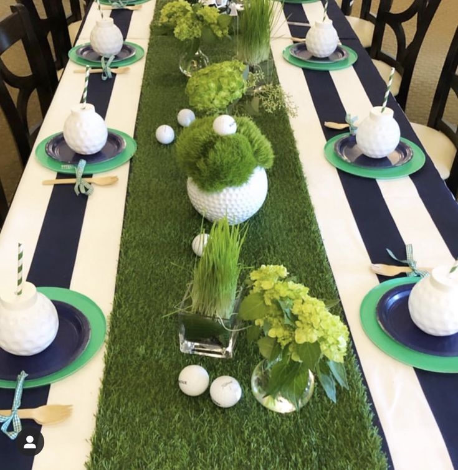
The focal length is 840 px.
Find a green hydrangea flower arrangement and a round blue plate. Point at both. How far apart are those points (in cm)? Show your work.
Green hydrangea flower arrangement: at (293, 333), depth ~ 119.1 cm
Round blue plate: at (366, 162), depth ~ 184.0 cm
Difference across the image ~ 36.4 cm
Depth difference = 184.0 - 119.1 = 64.9 cm
Total distance = sqrt(difference across the image**2 + depth difference**2) = sqrt(36.4**2 + 64.9**2) = 74.4 cm
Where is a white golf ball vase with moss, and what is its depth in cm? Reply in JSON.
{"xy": [225, 169], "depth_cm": 152.6}
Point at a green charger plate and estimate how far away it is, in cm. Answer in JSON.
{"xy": [377, 171], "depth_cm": 181.0}
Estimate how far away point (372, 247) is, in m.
1.617
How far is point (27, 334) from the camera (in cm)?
133.0
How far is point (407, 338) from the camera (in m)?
1.413
